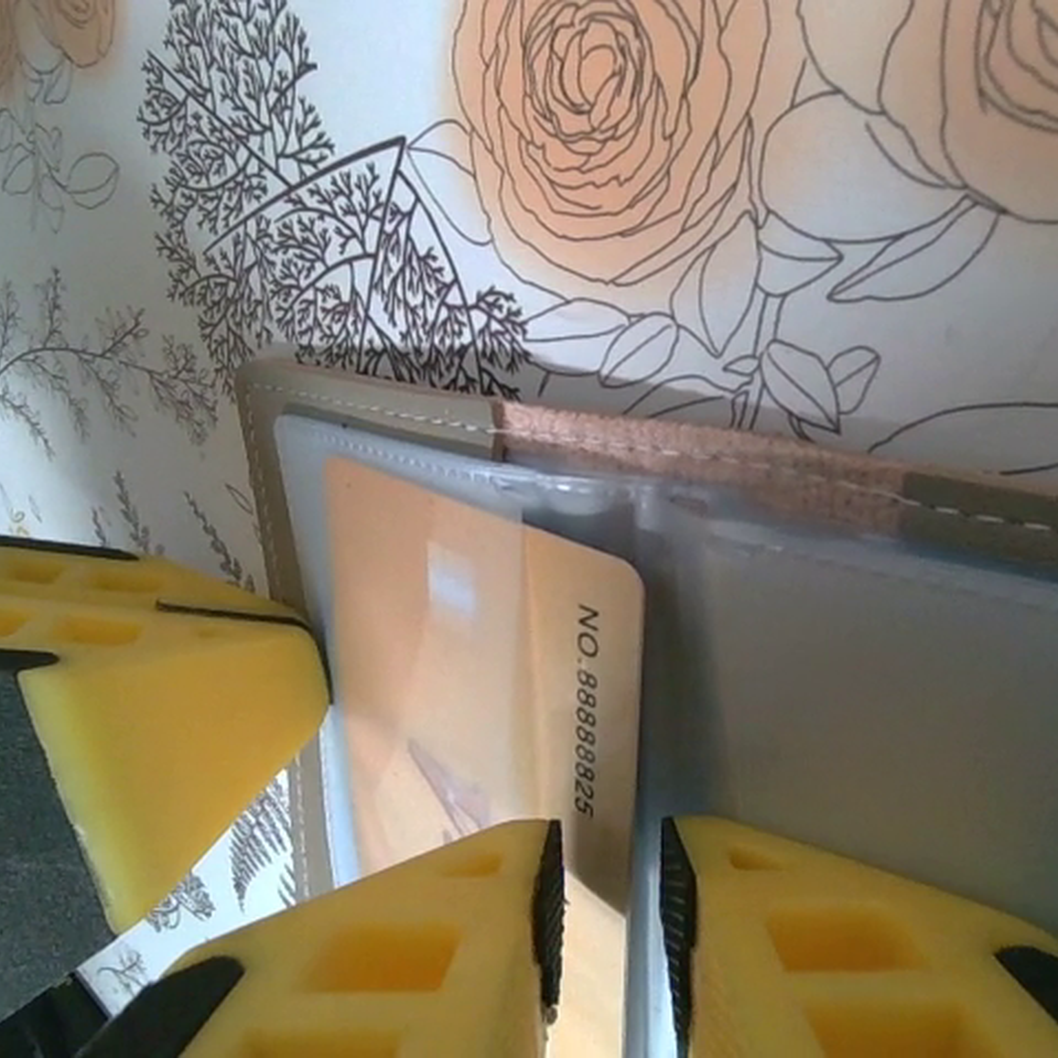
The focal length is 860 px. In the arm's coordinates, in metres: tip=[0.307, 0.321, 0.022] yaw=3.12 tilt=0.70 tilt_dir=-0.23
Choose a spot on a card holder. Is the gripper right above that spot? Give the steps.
Card holder: at (953, 706)
Going straight down, the gripper lands at: (643, 833)
Error right in the image ~ 0.029 m
Error up in the image ~ 0.025 m
Image right, in the arm's axes = (cos(yaw), sin(yaw)) = (cos(3.12), sin(3.12)) = (-1.000, 0.022)
Image up, in the arm's axes = (-sin(yaw), cos(yaw)) = (-0.022, -1.000)
Move = error right * image right + error up * image up = 0.029 * (-1.000, 0.022) + 0.025 * (-0.022, -1.000) = (-0.030, -0.024) m
New position = tip + move = (0.307, 0.321) + (-0.030, -0.024) = (0.277, 0.297) m
Distance to move = sqrt((-0.030)**2 + (-0.024)**2) = 0.038 m
Lined up (within 0.02 m)? 0.038 >= 0.02, so no
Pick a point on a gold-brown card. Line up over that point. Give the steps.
Gold-brown card: at (468, 640)
Going straight down, the gripper lands at: (643, 833)
Error right in the image ~ -0.029 m
Error up in the image ~ 0.015 m
Image right, in the arm's axes = (cos(yaw), sin(yaw)) = (cos(3.12), sin(3.12)) = (-1.000, 0.022)
Image up, in the arm's axes = (-sin(yaw), cos(yaw)) = (-0.022, -1.000)
Move = error right * image right + error up * image up = -0.029 * (-1.000, 0.022) + 0.015 * (-0.022, -1.000) = (0.029, -0.016) m
New position = tip + move = (0.307, 0.321) + (0.029, -0.016) = (0.336, 0.305) m
Distance to move = sqrt(0.029**2 + (-0.016)**2) = 0.033 m
Lined up before the move (within 0.02 m)? 0.033 >= 0.02, so no
